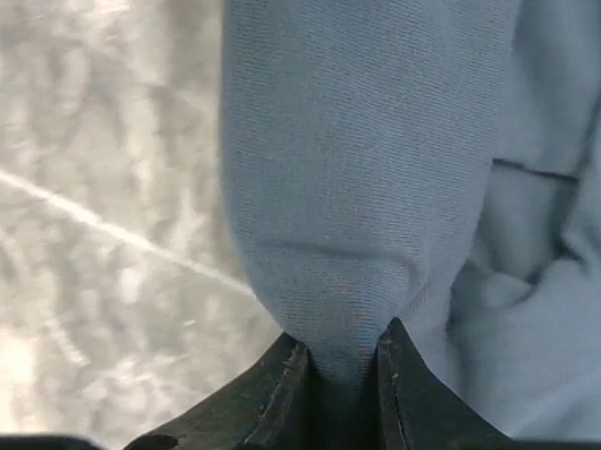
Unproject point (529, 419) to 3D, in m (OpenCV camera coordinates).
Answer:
(0.063, 0.053, 0.163)

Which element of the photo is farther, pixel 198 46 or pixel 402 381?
pixel 198 46

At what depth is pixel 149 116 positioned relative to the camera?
167mm

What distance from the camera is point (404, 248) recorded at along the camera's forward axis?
0.131 m

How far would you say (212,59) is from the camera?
0.538 ft

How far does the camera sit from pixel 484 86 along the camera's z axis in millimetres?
143

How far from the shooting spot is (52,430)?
0.597ft

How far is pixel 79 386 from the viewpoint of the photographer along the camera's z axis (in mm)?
180

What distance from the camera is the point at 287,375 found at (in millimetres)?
104

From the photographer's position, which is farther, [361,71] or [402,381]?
[361,71]

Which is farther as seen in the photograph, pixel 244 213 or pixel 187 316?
pixel 187 316

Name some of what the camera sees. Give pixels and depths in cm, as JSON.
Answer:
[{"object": "t-shirt", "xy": [350, 116], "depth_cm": 12.8}]

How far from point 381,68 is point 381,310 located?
5.0 centimetres

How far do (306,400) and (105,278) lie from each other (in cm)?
8.7

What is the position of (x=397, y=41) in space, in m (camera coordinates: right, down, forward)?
(0.020, -0.038, 0.130)

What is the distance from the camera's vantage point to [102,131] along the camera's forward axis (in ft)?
0.550

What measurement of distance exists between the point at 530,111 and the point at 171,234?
100 mm

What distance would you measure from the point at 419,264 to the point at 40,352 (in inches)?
4.33
